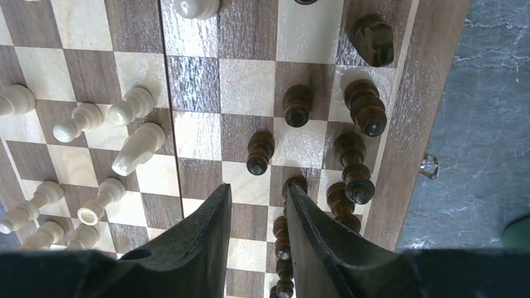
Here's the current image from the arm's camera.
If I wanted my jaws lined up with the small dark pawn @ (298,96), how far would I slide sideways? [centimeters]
Right 2.0 centimeters

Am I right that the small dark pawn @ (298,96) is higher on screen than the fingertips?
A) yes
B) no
A

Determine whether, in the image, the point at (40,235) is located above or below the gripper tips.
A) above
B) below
B

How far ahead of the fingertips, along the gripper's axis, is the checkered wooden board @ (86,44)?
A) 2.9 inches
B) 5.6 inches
A

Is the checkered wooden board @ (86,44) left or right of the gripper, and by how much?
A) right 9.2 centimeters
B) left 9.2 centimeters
B

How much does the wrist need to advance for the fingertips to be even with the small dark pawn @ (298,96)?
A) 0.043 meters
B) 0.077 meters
A

